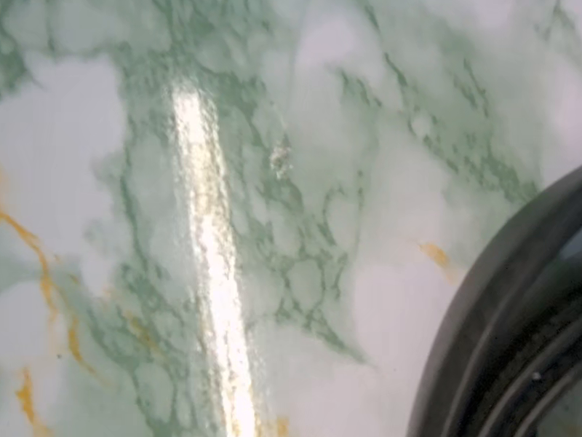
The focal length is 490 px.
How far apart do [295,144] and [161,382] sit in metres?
0.06

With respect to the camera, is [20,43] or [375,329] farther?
[20,43]

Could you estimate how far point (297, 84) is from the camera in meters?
0.12

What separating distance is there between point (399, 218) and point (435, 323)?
2.5cm

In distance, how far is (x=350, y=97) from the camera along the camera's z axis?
0.400 feet

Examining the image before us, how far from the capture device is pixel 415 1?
12.1cm

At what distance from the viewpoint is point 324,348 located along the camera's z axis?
11.6 centimetres

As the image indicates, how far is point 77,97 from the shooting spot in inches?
5.40

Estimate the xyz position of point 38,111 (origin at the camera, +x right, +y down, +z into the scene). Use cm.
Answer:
(-5.5, -2.1, 13.9)

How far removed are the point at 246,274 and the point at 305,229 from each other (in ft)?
0.06

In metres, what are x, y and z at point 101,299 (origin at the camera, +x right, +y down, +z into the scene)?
(-0.042, 0.019, 0.130)

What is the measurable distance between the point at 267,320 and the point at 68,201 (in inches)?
2.10

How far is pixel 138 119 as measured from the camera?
5.25 inches

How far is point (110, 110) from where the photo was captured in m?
0.14

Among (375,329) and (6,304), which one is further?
(6,304)

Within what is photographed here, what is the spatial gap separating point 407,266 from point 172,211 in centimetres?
5.7

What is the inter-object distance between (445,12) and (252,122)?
5.2 centimetres

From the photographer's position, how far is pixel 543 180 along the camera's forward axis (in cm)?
10.8

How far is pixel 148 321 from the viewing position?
12.7 cm

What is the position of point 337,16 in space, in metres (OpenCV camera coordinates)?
(0.013, -0.044, 0.125)
